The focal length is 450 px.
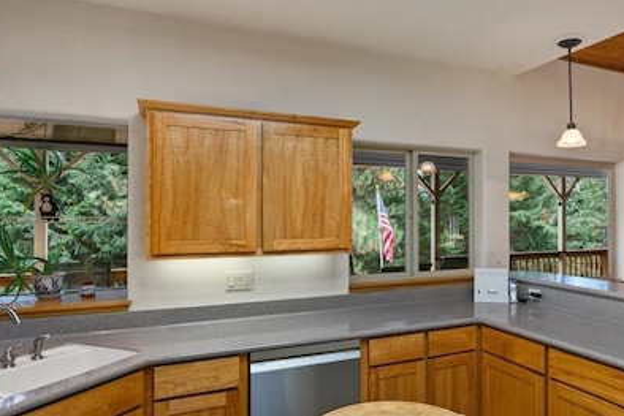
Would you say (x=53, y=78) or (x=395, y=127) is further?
(x=395, y=127)

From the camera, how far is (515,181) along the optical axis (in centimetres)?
446

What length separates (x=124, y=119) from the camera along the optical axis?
9.17 feet

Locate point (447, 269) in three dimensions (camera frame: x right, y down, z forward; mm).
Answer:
(1125, 507, 3597)

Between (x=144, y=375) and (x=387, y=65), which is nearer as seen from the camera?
(x=144, y=375)

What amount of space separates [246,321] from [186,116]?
1.26 m

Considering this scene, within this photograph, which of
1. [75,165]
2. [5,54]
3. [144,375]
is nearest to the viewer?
[144,375]

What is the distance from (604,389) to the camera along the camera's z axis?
1.85 meters

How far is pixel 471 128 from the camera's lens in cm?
349

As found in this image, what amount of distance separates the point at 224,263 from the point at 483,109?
2.32m

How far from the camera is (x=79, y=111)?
2729 mm

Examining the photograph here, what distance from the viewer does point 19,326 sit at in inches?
102

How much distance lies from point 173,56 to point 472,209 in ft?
8.01

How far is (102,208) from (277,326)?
1545mm

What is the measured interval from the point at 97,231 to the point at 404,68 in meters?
2.39

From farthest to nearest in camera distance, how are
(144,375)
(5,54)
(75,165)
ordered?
(75,165) > (5,54) > (144,375)

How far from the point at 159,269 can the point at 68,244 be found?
0.79 meters

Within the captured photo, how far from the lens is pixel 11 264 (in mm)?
2805

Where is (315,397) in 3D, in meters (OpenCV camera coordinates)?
(0.04, 1.00, 2.41)

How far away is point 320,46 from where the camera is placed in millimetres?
3161

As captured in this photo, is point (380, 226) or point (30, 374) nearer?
point (30, 374)

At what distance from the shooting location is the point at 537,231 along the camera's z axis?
5.15 meters

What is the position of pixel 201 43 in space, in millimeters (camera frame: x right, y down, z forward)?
(-642, -1009, 2943)
